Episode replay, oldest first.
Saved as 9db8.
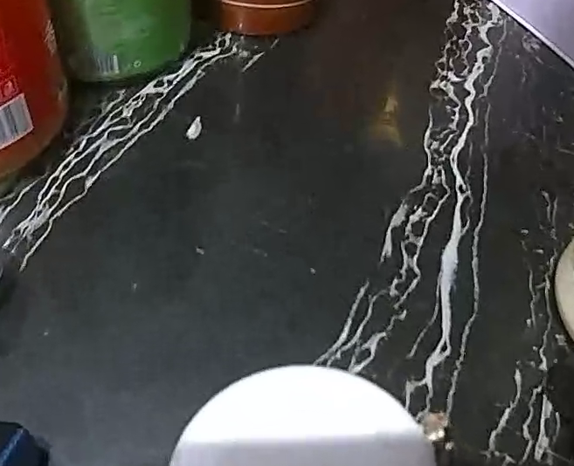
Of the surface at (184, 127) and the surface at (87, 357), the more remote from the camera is the surface at (184, 127).
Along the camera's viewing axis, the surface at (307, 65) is 8.9 in out.
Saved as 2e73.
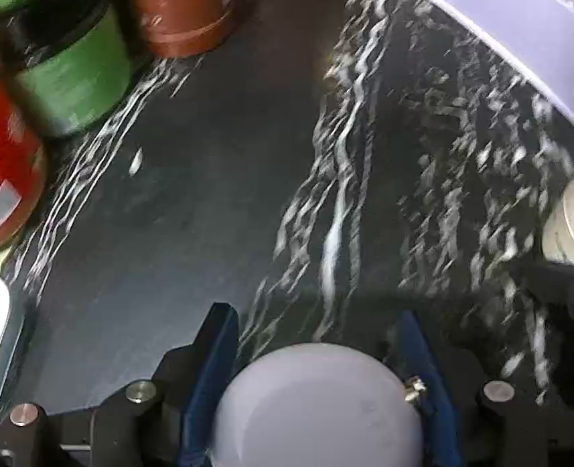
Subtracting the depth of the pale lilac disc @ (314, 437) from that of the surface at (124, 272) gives 3.1 in.
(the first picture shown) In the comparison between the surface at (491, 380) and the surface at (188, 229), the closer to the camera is the surface at (491, 380).
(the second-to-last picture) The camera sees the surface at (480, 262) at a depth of 6.5 in.
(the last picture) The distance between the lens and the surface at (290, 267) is 6.3 in.
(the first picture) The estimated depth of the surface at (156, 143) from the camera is 7.2 in.
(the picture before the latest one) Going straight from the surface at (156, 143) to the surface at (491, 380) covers 5.2 in.
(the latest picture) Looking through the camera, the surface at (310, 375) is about 3.5 in away.
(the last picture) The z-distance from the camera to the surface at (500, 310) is 5.8 in.
